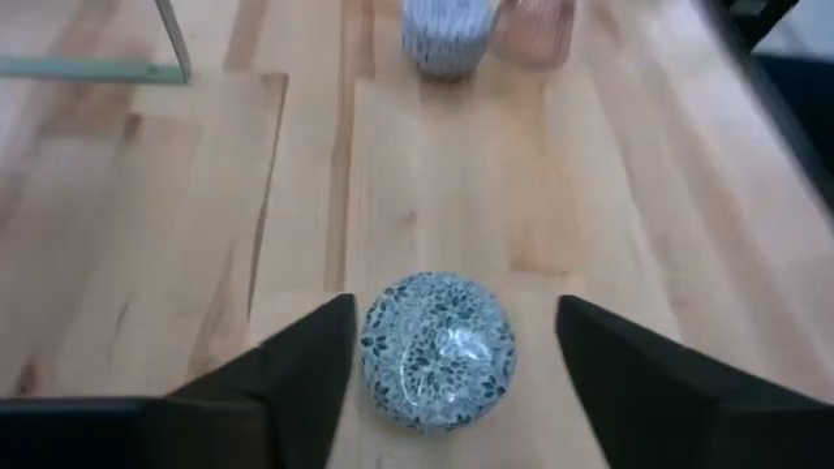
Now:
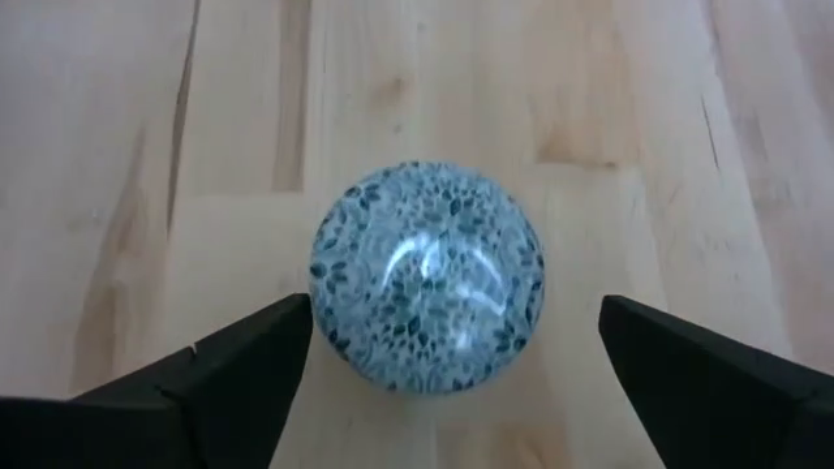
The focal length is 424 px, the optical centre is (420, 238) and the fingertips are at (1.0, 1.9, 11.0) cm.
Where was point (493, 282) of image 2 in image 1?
[481, 350]
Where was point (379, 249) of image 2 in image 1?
[407, 328]
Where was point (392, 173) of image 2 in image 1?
[415, 279]
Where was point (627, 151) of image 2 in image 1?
[575, 264]
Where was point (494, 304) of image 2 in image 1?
[483, 364]
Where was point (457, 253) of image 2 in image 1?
[458, 331]
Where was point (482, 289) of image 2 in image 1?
[475, 355]
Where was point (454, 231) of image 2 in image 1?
[455, 316]
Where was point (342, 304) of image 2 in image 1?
[383, 363]
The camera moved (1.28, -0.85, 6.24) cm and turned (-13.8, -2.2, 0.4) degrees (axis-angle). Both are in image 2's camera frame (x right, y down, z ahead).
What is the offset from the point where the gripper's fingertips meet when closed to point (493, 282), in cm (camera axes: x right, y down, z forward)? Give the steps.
Same point in image 1: (481, 350)
Lens distortion: small
Corrected for the turn = (481, 350) rotated by (13.8, 2.2, -0.4) degrees = (496, 245)
Shift in y = 245 - 282 = -37 px
Pixels from centre = 245 - 238 = 7 px
Depth = (focal length · move down - pixels from centre · move ahead) / shift = (424 · (-0.85) - 7 · 6.24) / (-37) = (-360.4 - 43.68) / (-37) = -404.08 / (-37) = 10.9 cm
Right of the camera = (x - centre x) · depth / focal length = (493 - 420) · 10.9 / 424 = 1.9 cm
Down from the camera = (y - centre y) · depth / focal length = (282 - 238) · 10.9 / 424 = 1.1 cm
Offset = (right, down, depth) - fingertips = (1.9, 1.1, 10.9) - (1.0, 1.9, 11.0) = (0.9, -0.8, -0.1) cm
If I closed now, would that point be between the fingertips? yes
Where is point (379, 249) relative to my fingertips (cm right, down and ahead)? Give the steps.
Same point in image 1: (407, 328)
Lens distortion: small
Corrected for the turn = (407, 328) rotated by (13.8, 2.2, -0.4) degrees = (424, 225)
Shift in x = 424 - 379 = 45 px
Pixels from centre = 424 - 420 = 4 px
Depth = (focal length · move right - pixels from centre · move ahead) / shift = (424 · 1.28 - 4 · 6.24) / 45 = (542.72 - 24.96) / 45 = 517.76 / 45 = 11.5 cm
Right of the camera = (x - centre x) · depth / focal length = (379 - 420) · 11.5 / 424 = -1.1 cm
Down from the camera = (y - centre y) · depth / focal length = (249 - 238) · 11.5 / 424 = 0.3 cm
Offset = (right, down, depth) - fingertips = (-1.1, 0.3, 11.5) - (1.0, 1.9, 11.0) = (-2.1, -1.6, 0.5) cm
If I closed now, would that point be between the fingertips? maybe
